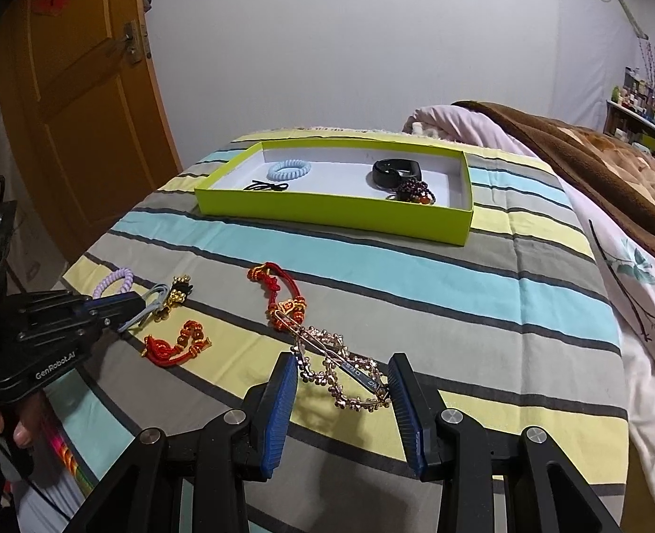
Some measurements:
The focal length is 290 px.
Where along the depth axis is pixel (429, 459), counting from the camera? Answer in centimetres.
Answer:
6.1
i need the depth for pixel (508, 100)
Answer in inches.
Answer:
46.9
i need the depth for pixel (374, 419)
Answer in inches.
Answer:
5.2
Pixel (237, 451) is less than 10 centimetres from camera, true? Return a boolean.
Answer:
True
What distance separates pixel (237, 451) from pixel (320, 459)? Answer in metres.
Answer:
0.073
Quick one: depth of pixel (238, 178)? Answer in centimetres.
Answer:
35.8
